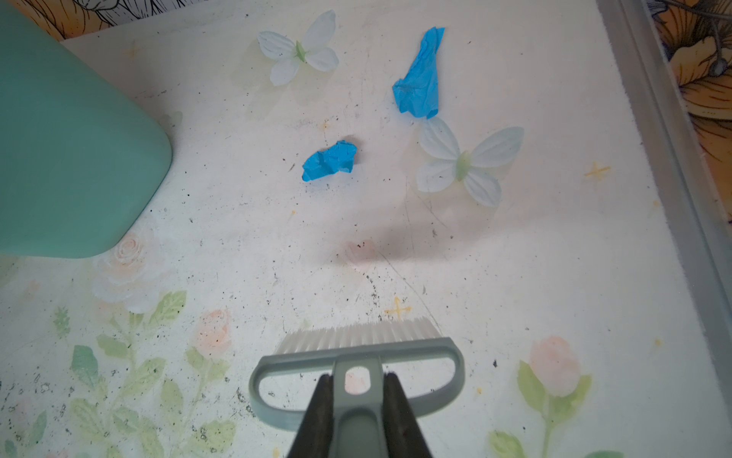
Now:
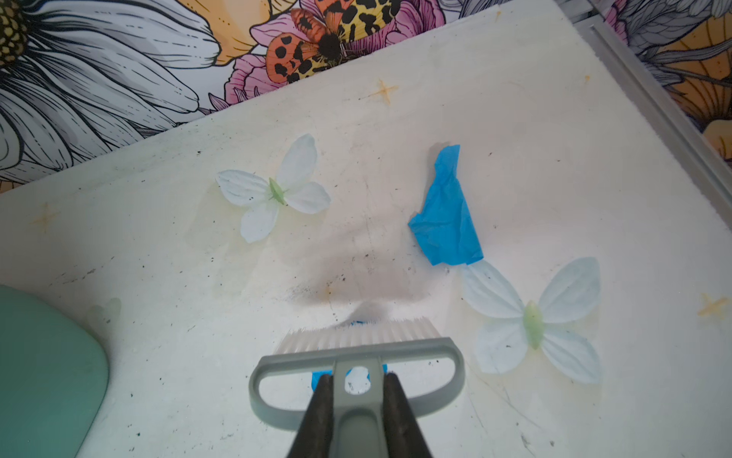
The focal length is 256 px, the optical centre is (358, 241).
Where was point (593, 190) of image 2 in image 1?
[541, 78]
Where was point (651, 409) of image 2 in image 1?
[526, 227]
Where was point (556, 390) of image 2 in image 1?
[465, 207]
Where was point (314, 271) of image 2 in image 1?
[317, 111]
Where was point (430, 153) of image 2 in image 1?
[422, 35]
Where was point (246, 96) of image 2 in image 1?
out of view
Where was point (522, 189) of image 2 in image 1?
[486, 72]
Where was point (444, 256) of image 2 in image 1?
[411, 110]
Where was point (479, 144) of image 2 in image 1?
[464, 33]
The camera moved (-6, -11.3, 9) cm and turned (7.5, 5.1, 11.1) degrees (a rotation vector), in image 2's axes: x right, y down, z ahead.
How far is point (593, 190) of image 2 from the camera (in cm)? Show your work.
Same point in image 1: (541, 78)
Lens distortion: small, but non-square pixels can throw off triangulation
Depth ≈ 21.5 cm
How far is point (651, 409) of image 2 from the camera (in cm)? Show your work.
Same point in image 1: (526, 227)
Lens distortion: small, but non-square pixels can throw off triangulation
Depth ≈ 17.2 cm
